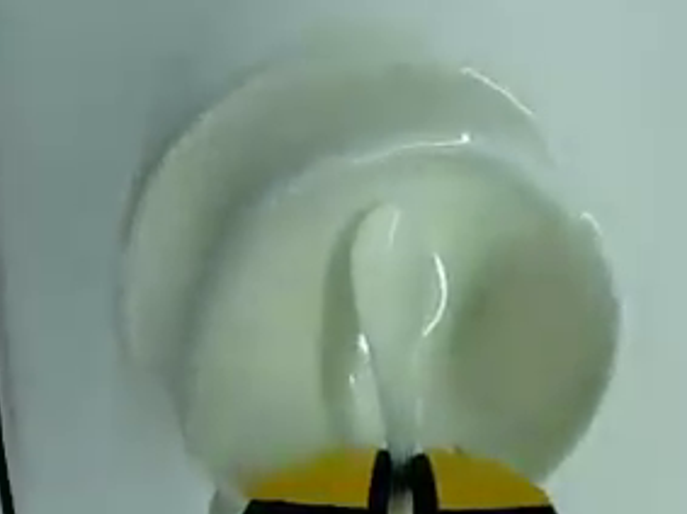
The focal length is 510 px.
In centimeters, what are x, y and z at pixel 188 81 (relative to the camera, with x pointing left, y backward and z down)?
(4.9, -14.7, -5.3)

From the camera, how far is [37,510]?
0.180 meters

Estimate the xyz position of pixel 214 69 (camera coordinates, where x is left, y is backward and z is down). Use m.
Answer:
(0.041, -0.147, -0.057)

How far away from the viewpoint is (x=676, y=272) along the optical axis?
7.43 inches

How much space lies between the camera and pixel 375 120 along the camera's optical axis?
150 mm

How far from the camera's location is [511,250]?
0.152 meters

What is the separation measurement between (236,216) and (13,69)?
9.4 centimetres

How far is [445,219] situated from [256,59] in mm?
76

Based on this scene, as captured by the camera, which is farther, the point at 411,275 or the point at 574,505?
the point at 574,505

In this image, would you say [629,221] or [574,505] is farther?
[574,505]

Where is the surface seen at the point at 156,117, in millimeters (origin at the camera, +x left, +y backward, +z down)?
(59, -149, -42)

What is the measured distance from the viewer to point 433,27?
5.97 inches

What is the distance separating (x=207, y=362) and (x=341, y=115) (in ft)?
0.295

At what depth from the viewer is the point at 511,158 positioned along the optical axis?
0.497 feet

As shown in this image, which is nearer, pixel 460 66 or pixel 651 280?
pixel 460 66

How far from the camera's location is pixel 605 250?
0.592 ft

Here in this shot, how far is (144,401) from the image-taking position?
0.566 ft

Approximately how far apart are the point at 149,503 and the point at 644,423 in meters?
0.226

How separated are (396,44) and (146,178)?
0.090 metres

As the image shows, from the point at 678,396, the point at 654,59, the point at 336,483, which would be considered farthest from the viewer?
the point at 678,396

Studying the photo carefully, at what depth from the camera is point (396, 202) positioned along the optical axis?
15.0 centimetres

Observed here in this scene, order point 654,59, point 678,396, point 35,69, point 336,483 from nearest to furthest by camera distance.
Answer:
point 336,483 → point 35,69 → point 654,59 → point 678,396

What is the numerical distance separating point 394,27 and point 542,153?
6.7cm
